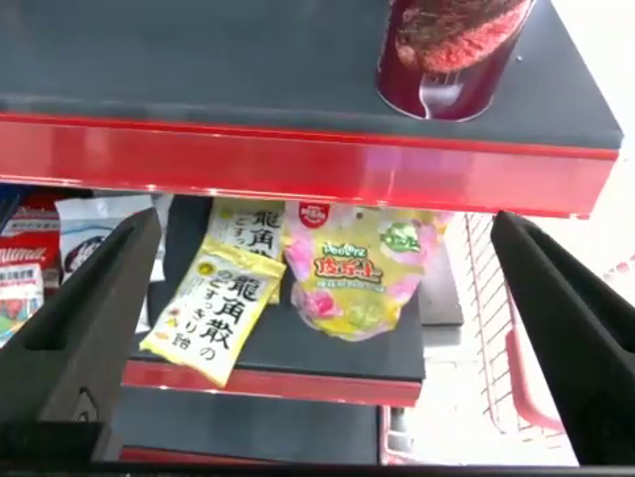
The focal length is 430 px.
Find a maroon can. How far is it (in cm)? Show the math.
Pixel: (453, 37)
Edge pixels: (380, 60), (508, 60)
Apparent size = 508 − 380 = 128 px
True size ≈ 6.2 cm
Depth = focal length × true size / apparent size = 430 × 6.2 / 128 = 20.8 cm
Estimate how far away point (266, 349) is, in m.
0.59
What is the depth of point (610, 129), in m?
0.23
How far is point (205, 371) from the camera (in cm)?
54.9
